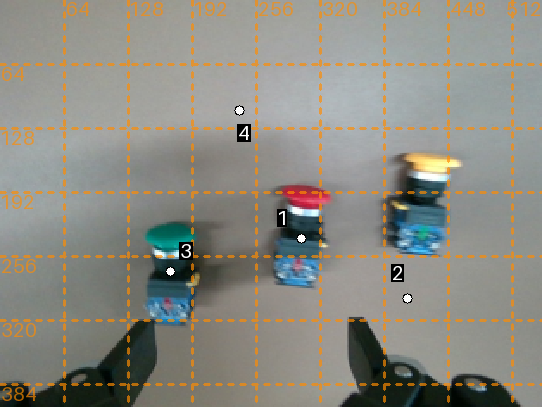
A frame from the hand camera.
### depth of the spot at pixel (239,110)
10.2 inches

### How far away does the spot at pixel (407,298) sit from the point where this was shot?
11.7 inches

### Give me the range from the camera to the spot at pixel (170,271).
10.3 inches

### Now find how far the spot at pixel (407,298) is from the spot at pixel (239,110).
8.7 inches

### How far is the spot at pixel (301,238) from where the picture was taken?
10.1 inches

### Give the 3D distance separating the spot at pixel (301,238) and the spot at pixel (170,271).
4.2 inches

